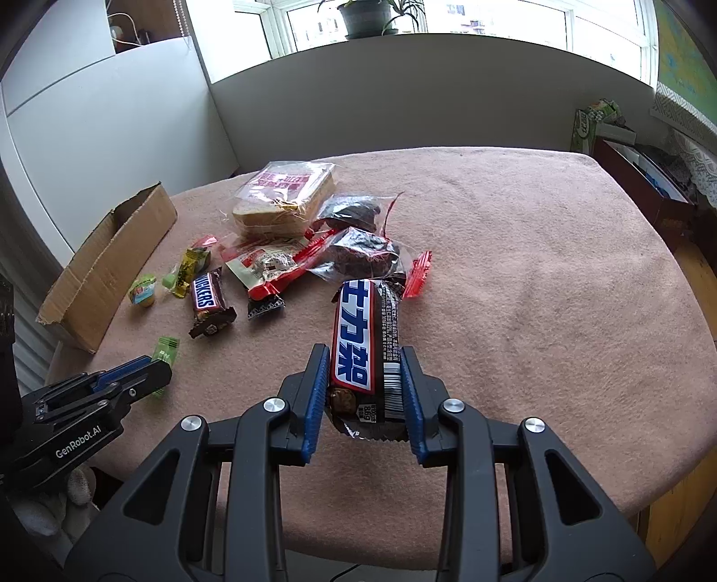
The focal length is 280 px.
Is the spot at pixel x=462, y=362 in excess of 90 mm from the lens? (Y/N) Y.
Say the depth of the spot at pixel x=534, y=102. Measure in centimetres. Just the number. 54.3
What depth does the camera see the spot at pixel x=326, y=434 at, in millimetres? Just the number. 127
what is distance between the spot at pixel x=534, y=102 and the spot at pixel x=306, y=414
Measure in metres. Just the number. 0.892
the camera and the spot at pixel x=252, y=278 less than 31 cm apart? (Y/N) Y.
